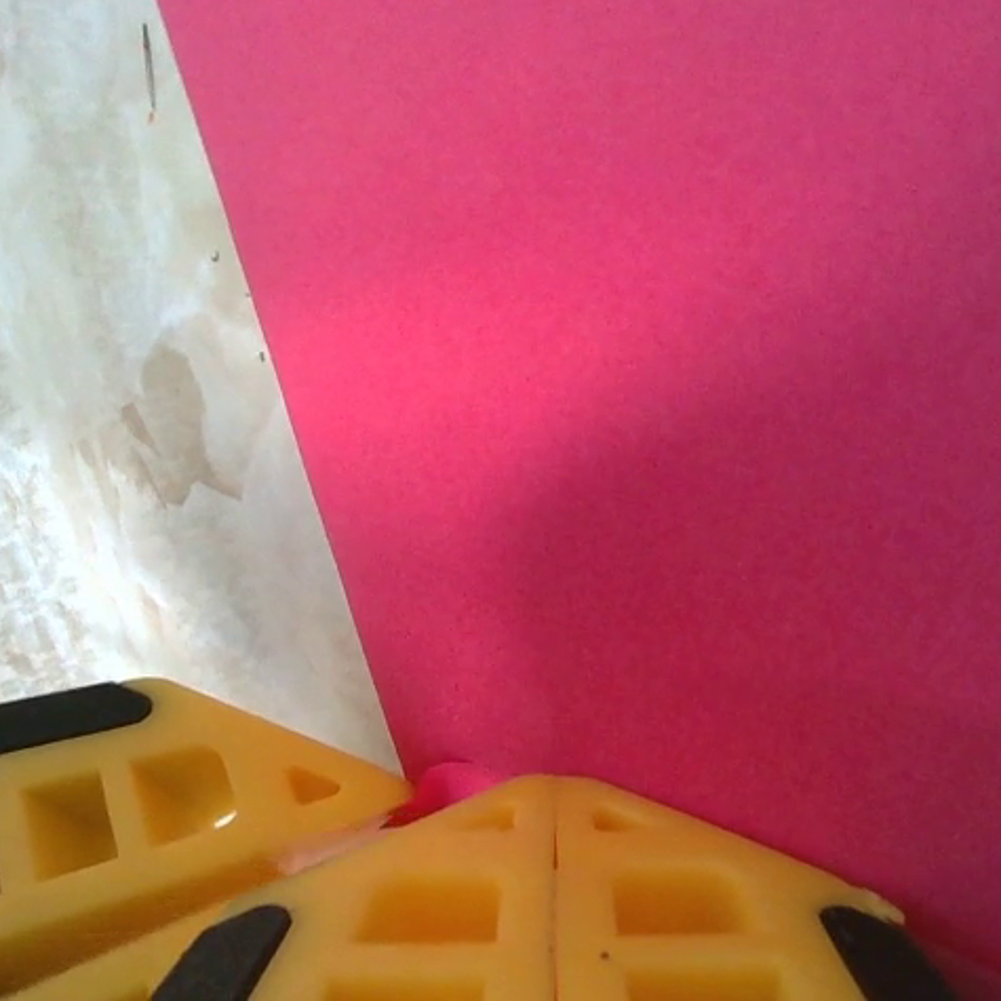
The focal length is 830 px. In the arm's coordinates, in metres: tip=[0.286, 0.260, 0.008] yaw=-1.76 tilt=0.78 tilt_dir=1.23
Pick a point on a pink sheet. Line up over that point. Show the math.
Pink sheet: at (751, 352)
Where the gripper would land: (562, 817)
Error right in the image ≈ 0.021 m
Error up in the image ≈ 0.055 m
Image right, in the arm's axes = (cos(yaw), sin(yaw)) = (cos(-1.76), sin(-1.76)) = (-0.188, -0.982)
Image up, in the arm's axes = (-sin(yaw), cos(yaw)) = (0.982, -0.188)
Move = error right × image right + error up × image up = 0.021 × (-0.188, -0.982) + 0.055 × (0.982, -0.188) = (0.050, -0.031) m
Goal = tip + move = (0.286, 0.260) + (0.050, -0.031) = (0.336, 0.229) m
Distance to move = √(0.050² + (-0.031)²) = 0.059 m
Lined up already (within 0.02 m)? 0.059 ≥ 0.02, so no
